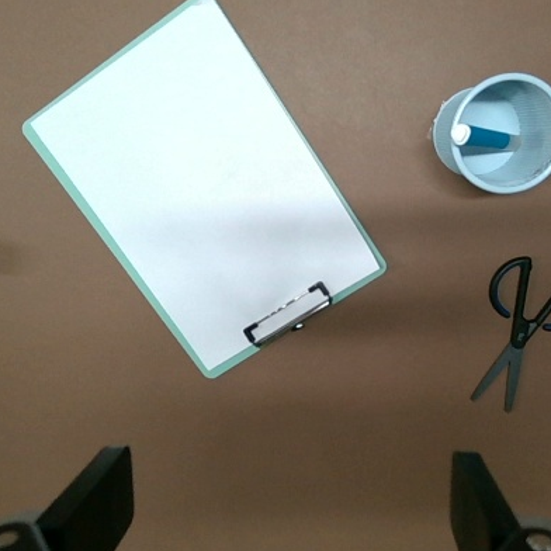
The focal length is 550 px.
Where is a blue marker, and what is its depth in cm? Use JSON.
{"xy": [467, 137], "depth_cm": 39.7}
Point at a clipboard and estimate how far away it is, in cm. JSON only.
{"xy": [174, 145], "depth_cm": 51.7}
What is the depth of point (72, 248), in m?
0.543
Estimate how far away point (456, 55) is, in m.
0.495
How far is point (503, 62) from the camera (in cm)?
49.5
